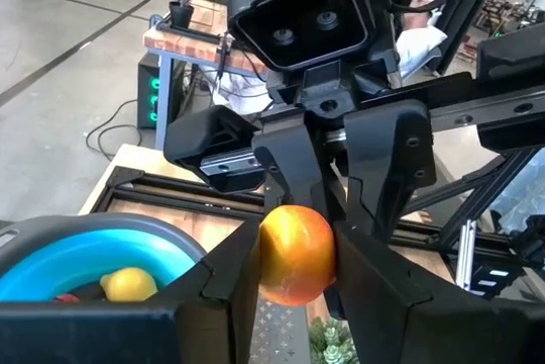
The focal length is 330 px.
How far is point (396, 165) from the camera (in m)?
0.134
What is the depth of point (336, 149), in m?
0.159
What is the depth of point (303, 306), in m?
0.396
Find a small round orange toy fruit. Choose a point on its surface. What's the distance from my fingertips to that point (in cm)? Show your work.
Where the fingertips would meet: at (297, 242), depth: about 11.0 cm
Small round orange toy fruit: at (296, 233), depth: about 9.5 cm
Forward = object depth - fingertip depth = 9.5 - 11.0 = -1.5 cm
Right of the fingertips: about -0.2 cm
Down from the fingertips: about -0.5 cm
Distance = sqrt(forward^2 + right^2 + down^2) = sqrt((-1.5)^2 + (-0.2)^2 + (-0.5)^2) = 1.6 cm
